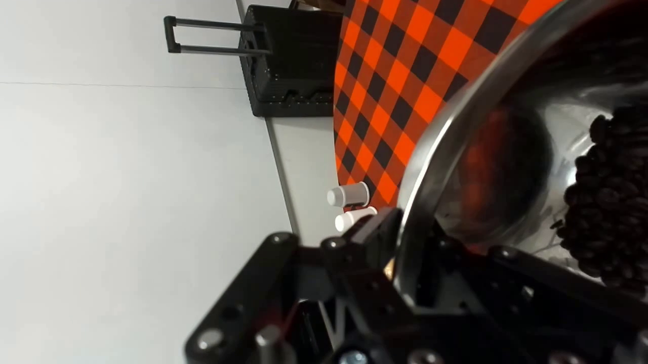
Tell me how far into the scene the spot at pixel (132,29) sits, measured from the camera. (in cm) 169.5cm
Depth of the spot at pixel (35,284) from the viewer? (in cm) 116.0cm
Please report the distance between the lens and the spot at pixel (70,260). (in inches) 48.3in
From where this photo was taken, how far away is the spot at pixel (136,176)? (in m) 1.432m
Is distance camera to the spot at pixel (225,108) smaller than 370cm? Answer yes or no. Yes
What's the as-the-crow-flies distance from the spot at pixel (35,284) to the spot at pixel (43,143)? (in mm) 501mm
